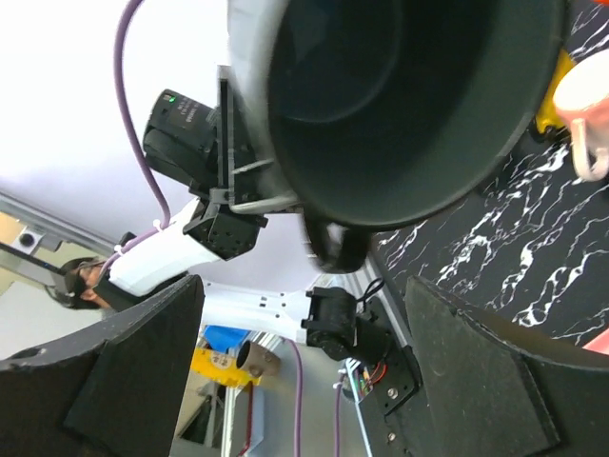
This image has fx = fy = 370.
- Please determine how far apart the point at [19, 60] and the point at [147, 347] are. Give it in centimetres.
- 72.8 cm
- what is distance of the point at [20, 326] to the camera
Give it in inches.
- 79.9 in
